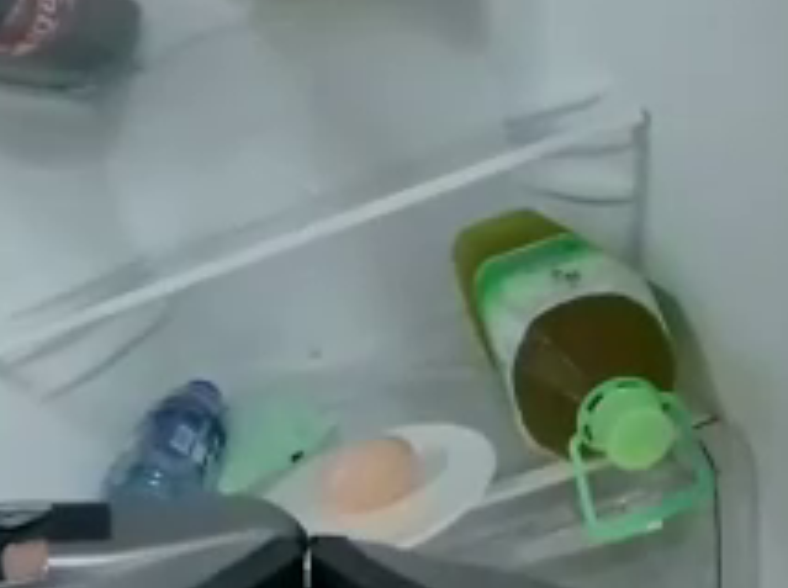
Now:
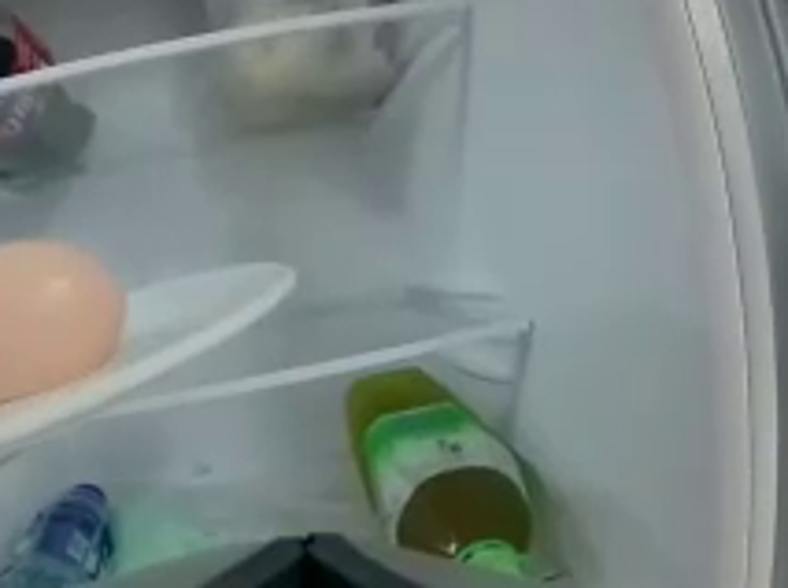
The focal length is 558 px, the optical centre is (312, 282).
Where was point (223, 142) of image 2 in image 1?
[278, 3]
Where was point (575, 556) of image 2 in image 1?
[728, 382]
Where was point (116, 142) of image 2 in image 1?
[168, 30]
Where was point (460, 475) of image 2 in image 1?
[580, 305]
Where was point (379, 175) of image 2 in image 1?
[457, 5]
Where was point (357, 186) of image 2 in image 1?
[431, 22]
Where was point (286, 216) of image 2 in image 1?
[360, 69]
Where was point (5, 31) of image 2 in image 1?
out of view
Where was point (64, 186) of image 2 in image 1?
[126, 87]
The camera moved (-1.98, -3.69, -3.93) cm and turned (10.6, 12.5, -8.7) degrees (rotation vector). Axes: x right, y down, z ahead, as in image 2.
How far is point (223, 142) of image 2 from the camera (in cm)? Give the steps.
Match in image 1: (278, 3)
Lens distortion: too large to triangulate
Depth by eye ≈ 58.1 cm
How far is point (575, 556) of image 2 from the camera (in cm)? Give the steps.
Match in image 1: (728, 382)
Lens distortion: too large to triangulate
Depth by eye ≈ 31.1 cm
